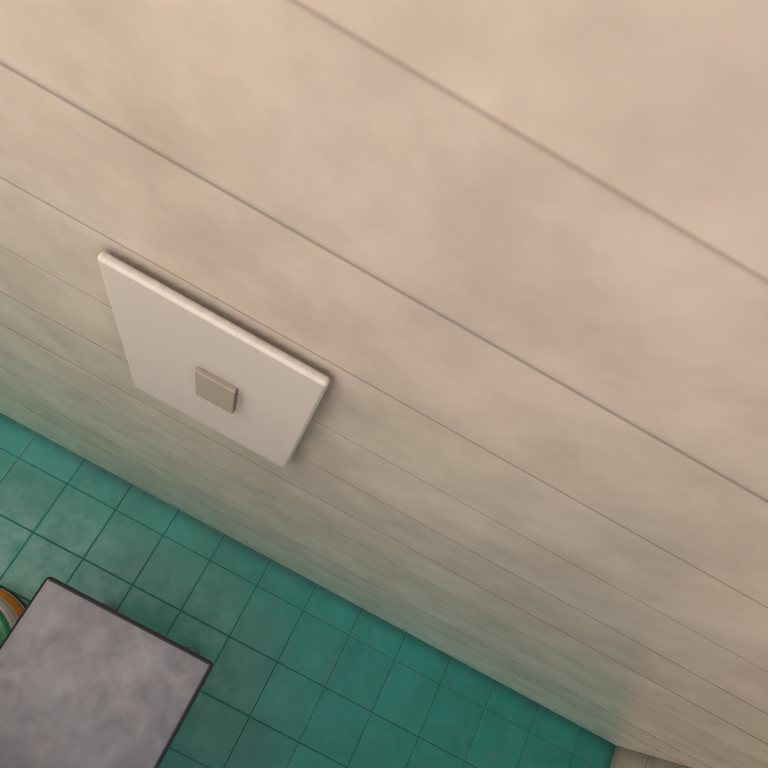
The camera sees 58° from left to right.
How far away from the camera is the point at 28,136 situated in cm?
60.9

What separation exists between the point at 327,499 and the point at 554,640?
573 mm

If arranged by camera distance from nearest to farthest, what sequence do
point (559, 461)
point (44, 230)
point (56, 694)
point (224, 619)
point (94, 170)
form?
point (94, 170) → point (559, 461) → point (44, 230) → point (56, 694) → point (224, 619)

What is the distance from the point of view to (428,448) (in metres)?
0.814

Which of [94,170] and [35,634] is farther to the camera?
[35,634]

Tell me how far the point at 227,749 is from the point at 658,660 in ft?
5.066

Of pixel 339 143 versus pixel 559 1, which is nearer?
pixel 559 1

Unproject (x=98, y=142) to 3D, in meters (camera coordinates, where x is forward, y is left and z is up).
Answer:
(0.564, 0.233, 0.197)

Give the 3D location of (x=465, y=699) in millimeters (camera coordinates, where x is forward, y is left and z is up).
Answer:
(2393, -283, -1094)

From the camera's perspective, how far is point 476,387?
62.9cm

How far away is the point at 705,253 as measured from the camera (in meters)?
0.377

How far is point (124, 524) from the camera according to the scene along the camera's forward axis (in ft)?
7.583

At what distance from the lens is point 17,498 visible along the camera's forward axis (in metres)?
2.259

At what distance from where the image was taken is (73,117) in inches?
21.61

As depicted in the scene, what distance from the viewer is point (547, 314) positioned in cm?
48.8

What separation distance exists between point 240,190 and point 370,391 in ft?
0.935

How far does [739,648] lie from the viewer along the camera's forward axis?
924mm

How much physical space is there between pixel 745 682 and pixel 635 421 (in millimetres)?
736

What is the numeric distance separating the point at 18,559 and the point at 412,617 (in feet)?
4.160

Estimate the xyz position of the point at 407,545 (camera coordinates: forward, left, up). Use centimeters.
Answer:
(128.7, -4.4, -30.1)

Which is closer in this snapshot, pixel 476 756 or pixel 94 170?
pixel 94 170

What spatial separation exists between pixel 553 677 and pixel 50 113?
1757 mm

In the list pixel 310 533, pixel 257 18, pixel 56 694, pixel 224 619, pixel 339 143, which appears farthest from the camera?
pixel 224 619
